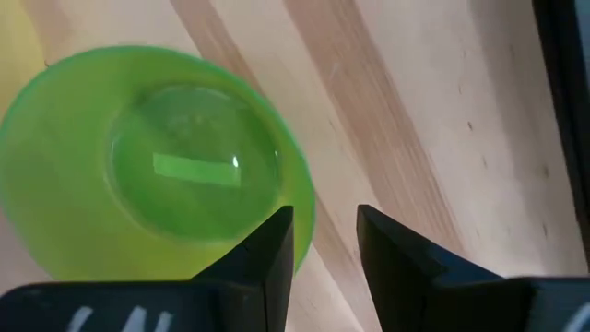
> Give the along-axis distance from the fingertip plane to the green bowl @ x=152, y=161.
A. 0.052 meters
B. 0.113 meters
A. 0.052 meters
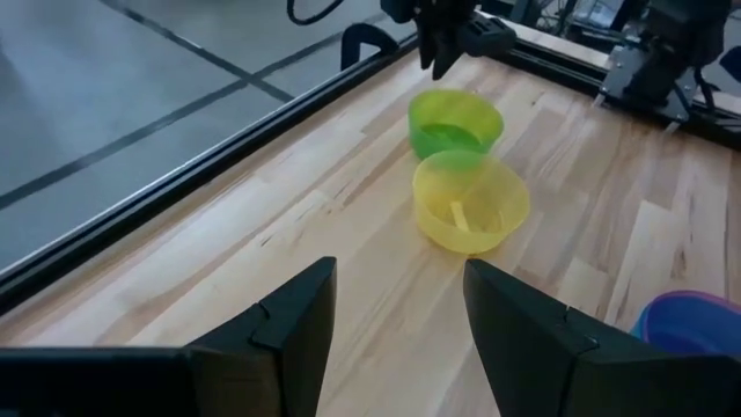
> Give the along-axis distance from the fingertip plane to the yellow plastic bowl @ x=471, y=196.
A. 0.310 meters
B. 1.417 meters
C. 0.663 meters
A. 0.310 meters
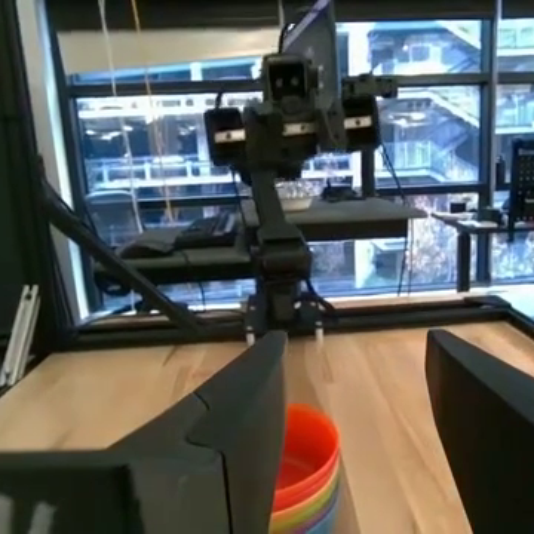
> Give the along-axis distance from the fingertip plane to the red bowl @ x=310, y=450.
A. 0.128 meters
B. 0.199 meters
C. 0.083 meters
B. 0.199 meters
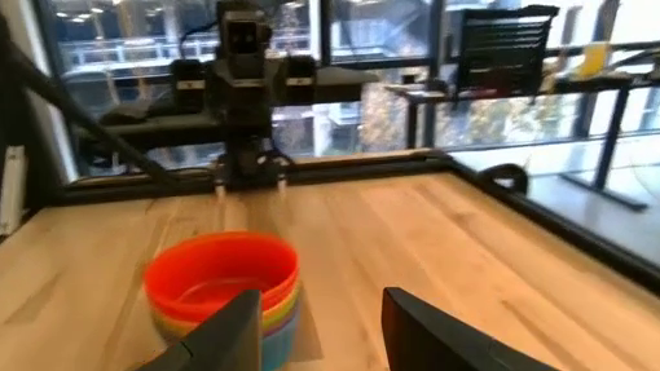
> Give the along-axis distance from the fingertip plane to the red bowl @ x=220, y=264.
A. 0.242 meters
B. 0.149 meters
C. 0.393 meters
A. 0.242 meters
